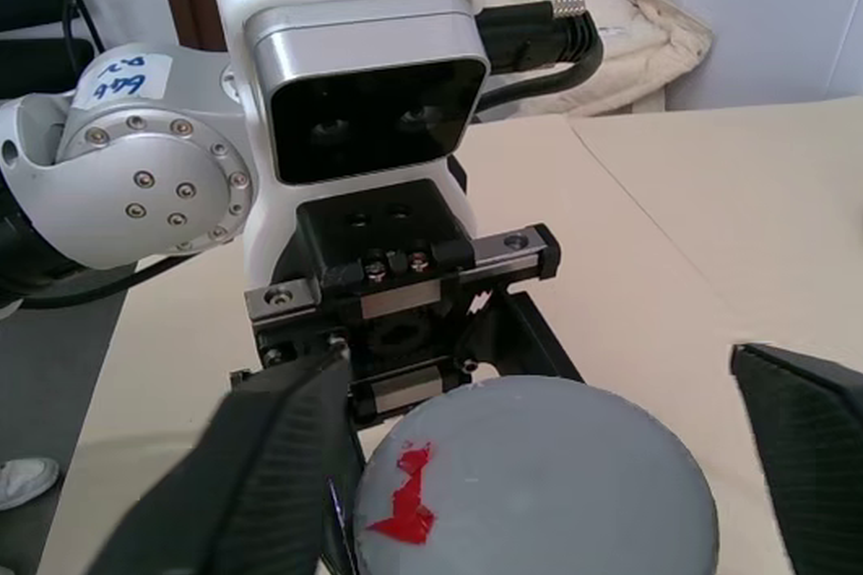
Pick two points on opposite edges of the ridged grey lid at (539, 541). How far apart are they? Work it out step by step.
Physical size ≈ 4.8 cm
Opposite edges: (355, 541), (719, 541)
Size in the image = 719 - 355 = 364 px
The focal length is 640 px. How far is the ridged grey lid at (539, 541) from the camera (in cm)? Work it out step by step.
Depth = focal length * physical size / size in the image = 640 * 4.8 / 364 = 8.4 cm
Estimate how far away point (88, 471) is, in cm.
31.6
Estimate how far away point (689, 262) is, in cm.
47.0
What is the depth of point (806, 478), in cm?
8.1
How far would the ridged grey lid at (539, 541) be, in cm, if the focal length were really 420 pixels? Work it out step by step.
Depth = focal length * physical size / size in the image = 420 * 4.8 / 364 = 5.5 cm
